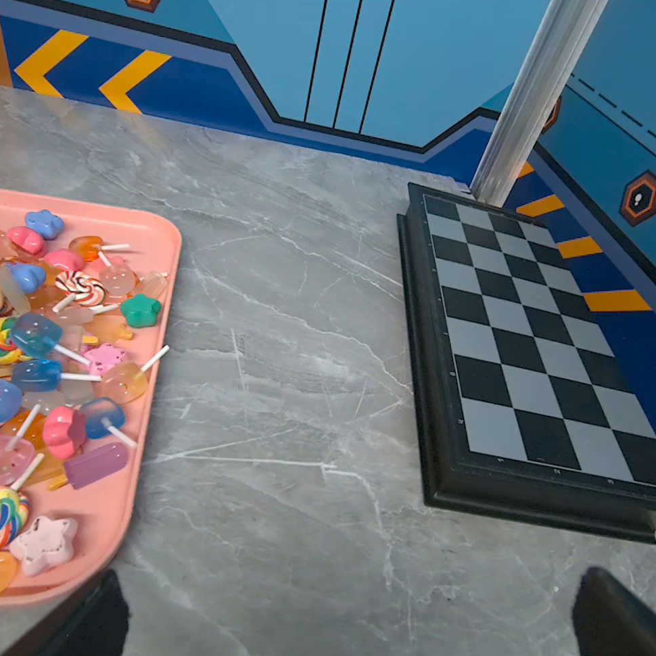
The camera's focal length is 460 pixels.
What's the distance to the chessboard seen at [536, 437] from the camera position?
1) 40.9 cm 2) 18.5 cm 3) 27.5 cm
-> 3)
